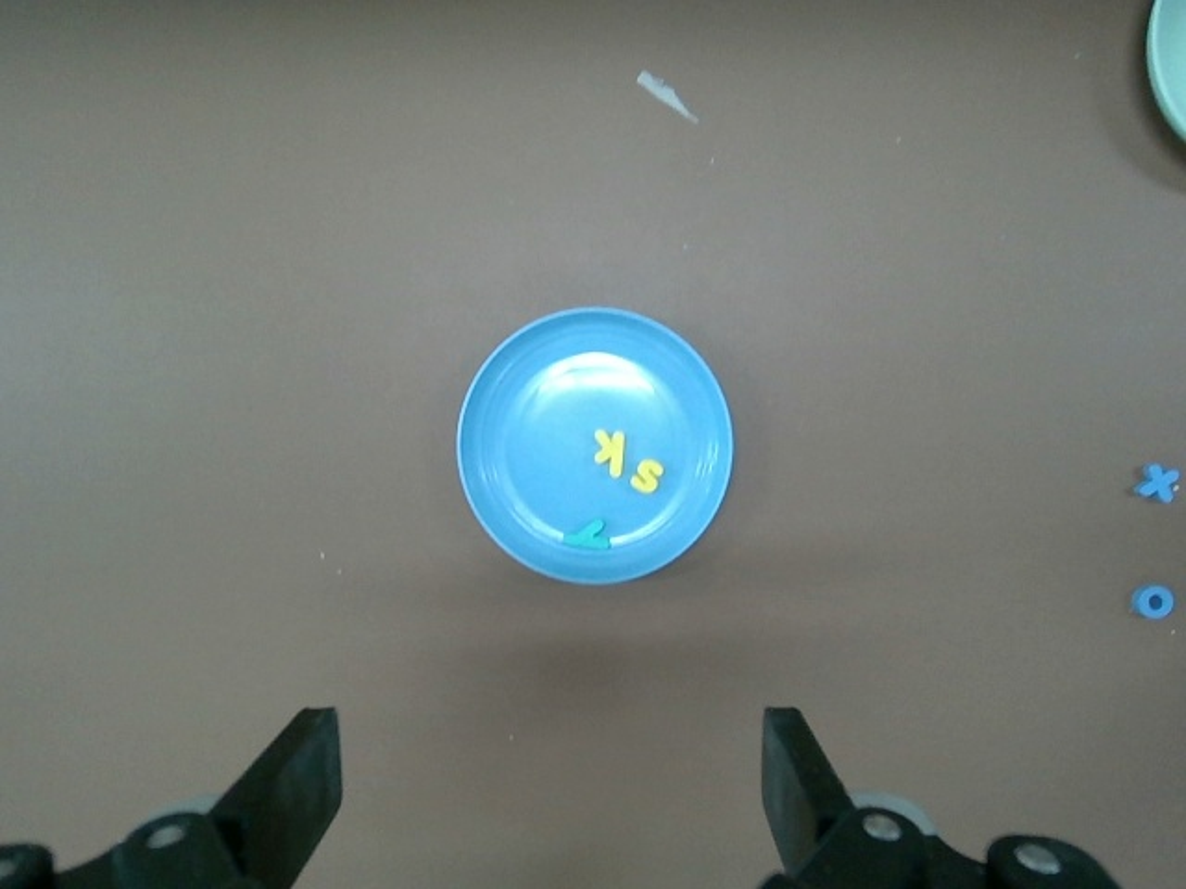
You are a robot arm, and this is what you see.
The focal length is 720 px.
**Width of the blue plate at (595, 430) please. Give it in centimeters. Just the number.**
19.5

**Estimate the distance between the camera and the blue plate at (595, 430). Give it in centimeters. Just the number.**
52.9

